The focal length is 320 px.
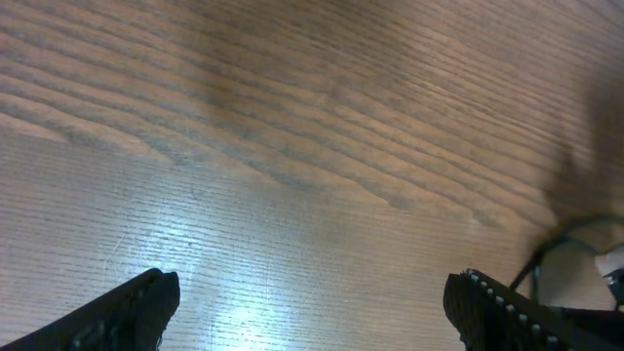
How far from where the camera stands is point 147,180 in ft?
0.67

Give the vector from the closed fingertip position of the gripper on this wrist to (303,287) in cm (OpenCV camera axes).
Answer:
(-0.8, 5.3, 15.0)

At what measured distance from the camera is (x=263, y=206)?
227 mm

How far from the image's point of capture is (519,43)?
25.3cm

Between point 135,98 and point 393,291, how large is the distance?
0.787ft

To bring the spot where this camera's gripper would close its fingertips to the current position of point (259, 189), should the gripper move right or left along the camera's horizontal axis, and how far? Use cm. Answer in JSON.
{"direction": "left", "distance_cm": 3.8}

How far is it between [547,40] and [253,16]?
0.24m

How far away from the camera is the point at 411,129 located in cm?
24.4

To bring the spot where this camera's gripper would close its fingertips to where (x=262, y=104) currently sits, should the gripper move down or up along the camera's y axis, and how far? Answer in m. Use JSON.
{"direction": "up", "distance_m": 0.082}

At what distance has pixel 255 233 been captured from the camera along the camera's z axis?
229 millimetres

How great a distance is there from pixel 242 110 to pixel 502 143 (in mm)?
215

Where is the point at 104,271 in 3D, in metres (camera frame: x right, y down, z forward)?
(-0.140, 0.064, 0.209)

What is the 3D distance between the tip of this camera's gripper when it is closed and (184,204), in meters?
0.15

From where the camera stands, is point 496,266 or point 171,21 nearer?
point 171,21

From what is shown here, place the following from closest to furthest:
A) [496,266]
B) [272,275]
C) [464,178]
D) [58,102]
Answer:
[58,102], [272,275], [464,178], [496,266]

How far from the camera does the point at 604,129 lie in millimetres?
291

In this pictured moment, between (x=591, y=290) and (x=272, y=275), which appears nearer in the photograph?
(x=272, y=275)

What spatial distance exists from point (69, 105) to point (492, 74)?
0.30m

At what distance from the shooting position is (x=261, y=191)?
0.23 m

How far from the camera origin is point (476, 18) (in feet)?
0.79

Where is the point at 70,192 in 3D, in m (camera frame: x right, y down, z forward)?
(-0.152, 0.010, 0.196)

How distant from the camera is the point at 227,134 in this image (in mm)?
212

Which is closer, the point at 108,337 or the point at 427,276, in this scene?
the point at 108,337

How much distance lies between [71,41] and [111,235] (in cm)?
12.0

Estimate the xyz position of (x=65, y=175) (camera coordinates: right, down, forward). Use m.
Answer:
(-0.154, -0.001, 0.194)

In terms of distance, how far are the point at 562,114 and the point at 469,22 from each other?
0.405ft

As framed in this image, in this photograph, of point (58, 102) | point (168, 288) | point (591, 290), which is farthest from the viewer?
point (591, 290)
